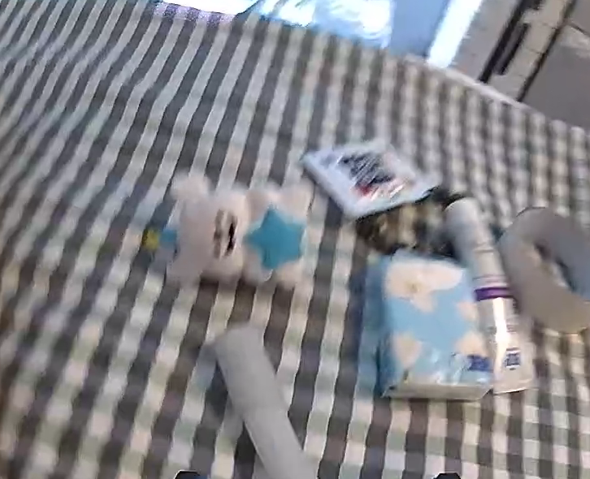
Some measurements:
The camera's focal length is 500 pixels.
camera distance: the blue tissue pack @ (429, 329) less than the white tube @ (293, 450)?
no
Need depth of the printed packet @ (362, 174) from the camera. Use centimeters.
30.1
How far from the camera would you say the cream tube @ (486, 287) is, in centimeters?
25.8
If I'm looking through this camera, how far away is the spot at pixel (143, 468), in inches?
6.9
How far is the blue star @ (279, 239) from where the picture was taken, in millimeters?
229
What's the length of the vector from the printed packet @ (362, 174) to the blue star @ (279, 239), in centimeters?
9.5
